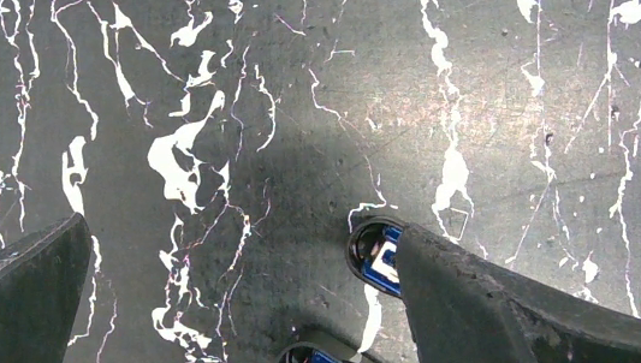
Prompt: Need depth of point (480, 172) from the camera. Write numbers in words.
Response: Twenty-four centimetres.

Prompt: How far does point (36, 96) lie from the point of view of this shot? Write numbers in words.
Response: Twenty-four centimetres.

Prompt: 52 centimetres: is point (288, 65) farther than that from the camera?
Response: No.

Prompt: How far do you reckon point (516, 119) is from point (288, 65)? Write numbers in words.
Response: Ten centimetres.

Prompt: What's the 3D distance point (573, 260) to point (480, 172)? Write numbers in words.
Response: Five centimetres.

Prompt: How far back from the lens is point (120, 170)? Write numbers in words.
Response: Twenty-four centimetres.

Prompt: how far away is point (332, 132) from the camera in this shot
Write numbers in words.
Response: Twenty-four centimetres.

